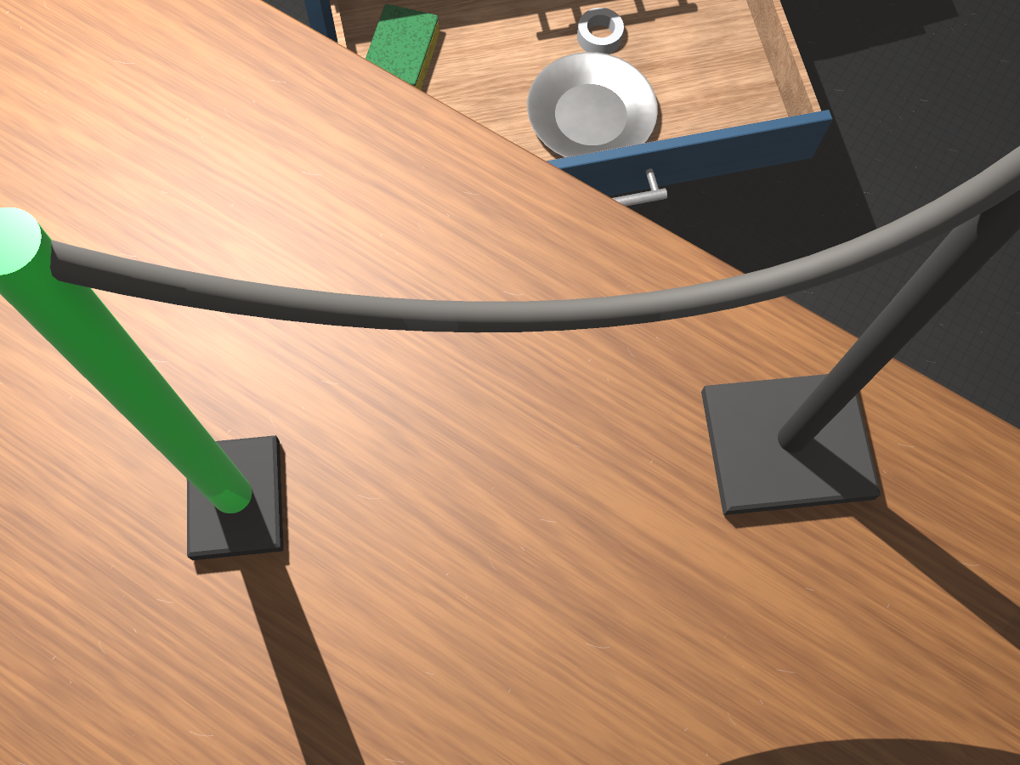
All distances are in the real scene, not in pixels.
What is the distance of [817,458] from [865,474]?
2.9cm

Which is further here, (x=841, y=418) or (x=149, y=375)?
(x=841, y=418)

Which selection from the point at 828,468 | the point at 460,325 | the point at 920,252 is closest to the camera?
the point at 460,325

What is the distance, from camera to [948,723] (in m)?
0.593

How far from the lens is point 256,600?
608mm

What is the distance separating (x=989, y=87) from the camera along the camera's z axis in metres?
1.486

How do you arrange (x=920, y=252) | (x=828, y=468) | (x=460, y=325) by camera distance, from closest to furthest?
(x=460, y=325)
(x=828, y=468)
(x=920, y=252)

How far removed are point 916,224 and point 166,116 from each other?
520 millimetres

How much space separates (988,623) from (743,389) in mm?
192

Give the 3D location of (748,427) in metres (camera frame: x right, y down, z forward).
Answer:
(0.141, 0.026, 0.634)

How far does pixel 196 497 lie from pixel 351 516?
88 mm

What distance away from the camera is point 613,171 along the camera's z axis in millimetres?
1122

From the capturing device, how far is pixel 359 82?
2.390 feet

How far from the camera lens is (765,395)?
25.25 inches

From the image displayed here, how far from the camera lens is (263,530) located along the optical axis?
0.607 m

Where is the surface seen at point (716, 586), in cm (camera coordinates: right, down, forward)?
(11.9, 11.8, 61.6)

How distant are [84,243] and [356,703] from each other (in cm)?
33.8

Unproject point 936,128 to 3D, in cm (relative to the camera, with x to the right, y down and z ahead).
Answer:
(58.2, -34.7, 146.1)

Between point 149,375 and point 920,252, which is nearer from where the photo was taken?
point 149,375

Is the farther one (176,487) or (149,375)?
(176,487)

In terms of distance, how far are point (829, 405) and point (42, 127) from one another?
53.3 cm

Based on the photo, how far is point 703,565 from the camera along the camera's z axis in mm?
621

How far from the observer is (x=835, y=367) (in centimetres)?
52.9
